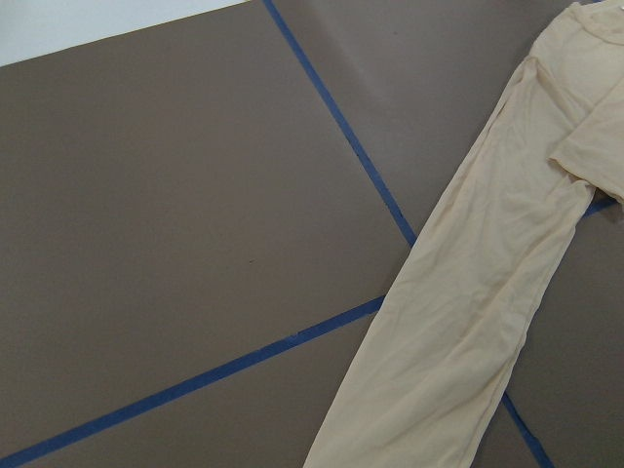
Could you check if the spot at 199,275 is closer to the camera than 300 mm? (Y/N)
N.
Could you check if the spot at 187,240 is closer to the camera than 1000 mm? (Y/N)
Y.
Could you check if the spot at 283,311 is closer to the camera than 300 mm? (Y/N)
N.
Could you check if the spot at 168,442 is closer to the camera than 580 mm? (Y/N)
Y.
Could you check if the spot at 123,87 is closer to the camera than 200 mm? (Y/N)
N.
